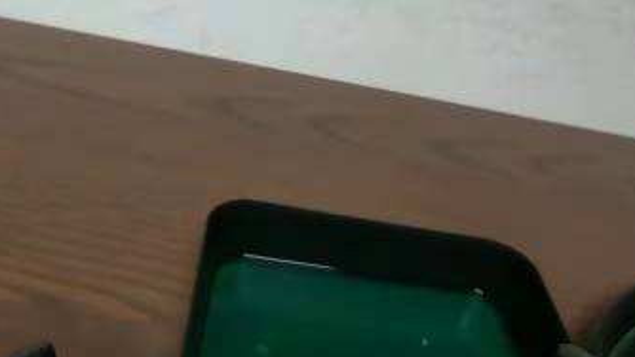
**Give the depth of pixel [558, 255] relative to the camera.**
Roughly 44.4 cm

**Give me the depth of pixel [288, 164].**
Roughly 46.8 cm

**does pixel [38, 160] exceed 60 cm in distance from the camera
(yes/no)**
No

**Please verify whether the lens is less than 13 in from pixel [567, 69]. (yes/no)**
No

